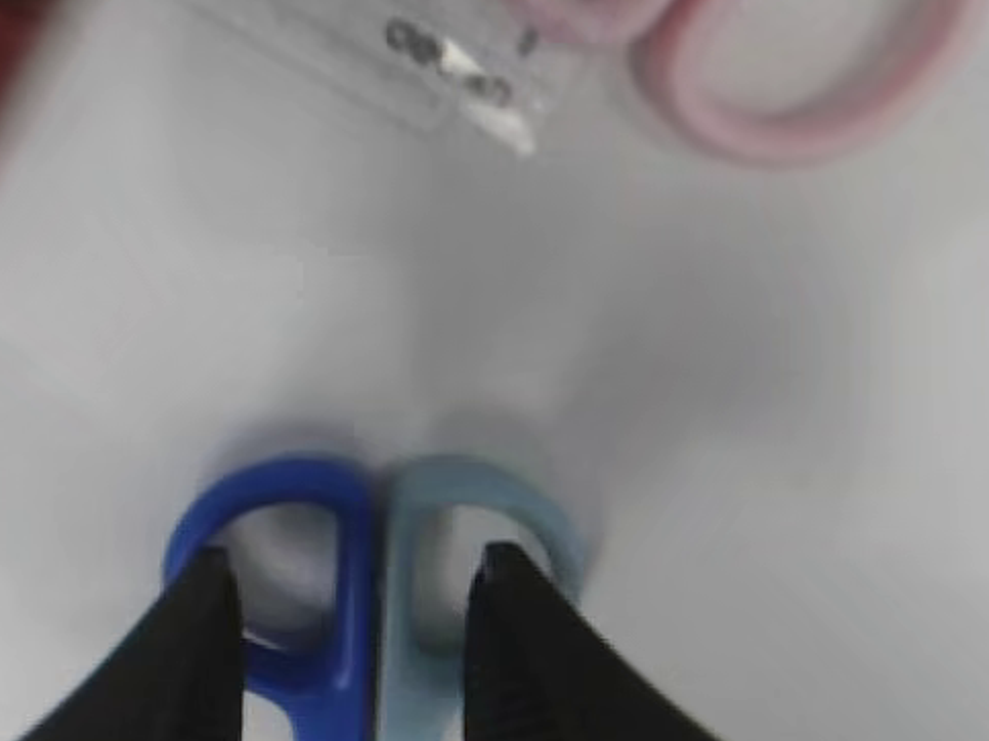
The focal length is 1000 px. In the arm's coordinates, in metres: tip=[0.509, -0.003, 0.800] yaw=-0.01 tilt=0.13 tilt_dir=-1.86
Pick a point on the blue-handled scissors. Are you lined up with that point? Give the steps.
Blue-handled scissors: pixel (359, 611)
Where the gripper would land: (349, 558)
Gap right in the image ≈ 0.001 m
Gap up in the image ≈ -0.007 m
Image right, in the arm's axes = (cos(yaw), sin(yaw)) = (cos(-0.01), sin(-0.01)) = (1.000, -0.010)
Image up, in the arm's axes = (-sin(yaw), cos(yaw)) = (0.010, 1.000)
Move = gap right × image right + gap up × image up = 0.001 × (1.000, -0.010) + (-0.007) × (0.010, 1.000) = (0.001, -0.007) m
New position = tip + move = (0.509, -0.003) + (0.001, -0.007) = (0.510, -0.010) m
Distance to move = √(0.001² + (-0.007)²) = 0.007 m
Lined up (within 0.02 m)? 0.007 < 0.02, so yes
